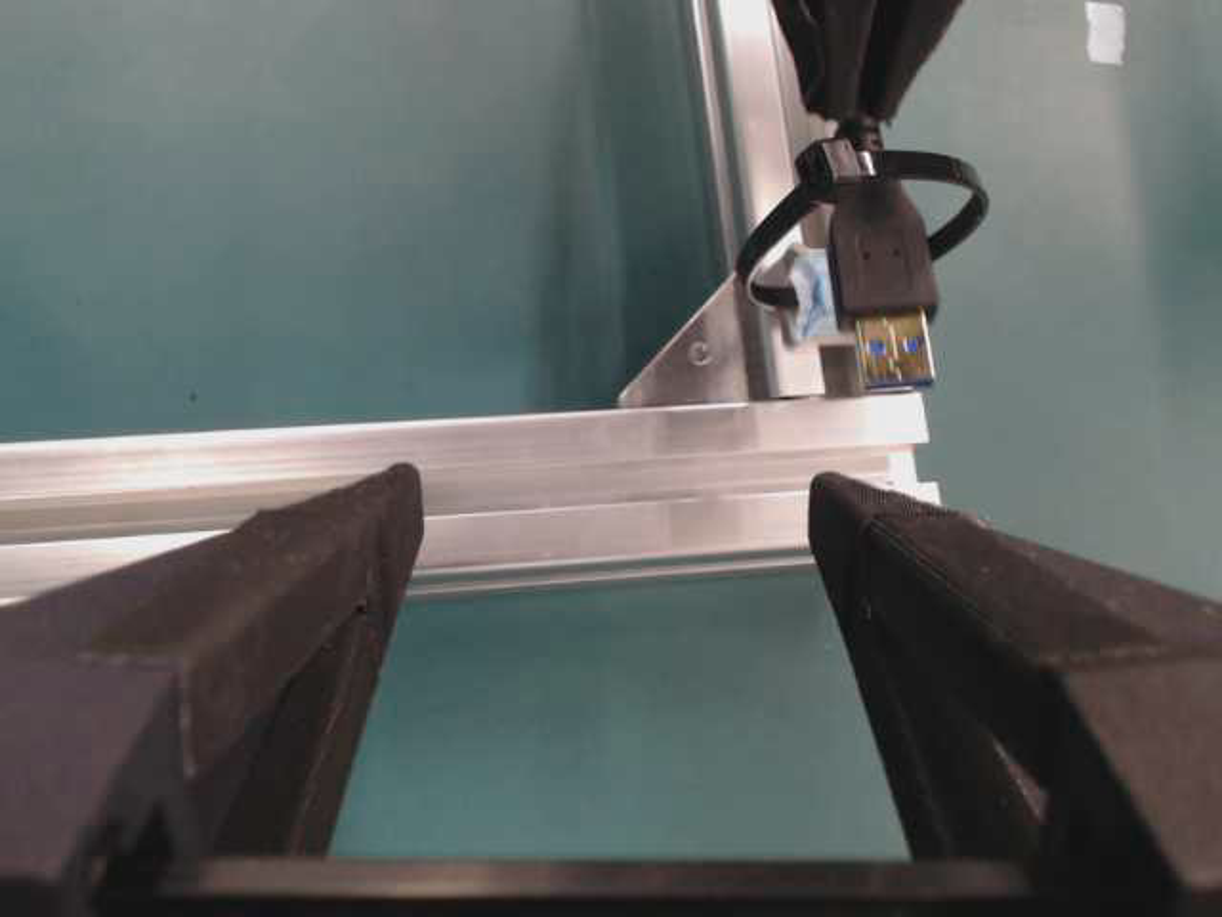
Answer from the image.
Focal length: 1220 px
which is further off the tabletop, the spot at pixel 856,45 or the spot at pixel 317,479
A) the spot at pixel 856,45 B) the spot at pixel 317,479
A
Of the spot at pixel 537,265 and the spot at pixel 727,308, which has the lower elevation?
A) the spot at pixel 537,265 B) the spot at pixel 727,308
A
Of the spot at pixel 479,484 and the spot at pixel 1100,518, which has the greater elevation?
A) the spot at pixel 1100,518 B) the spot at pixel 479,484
B
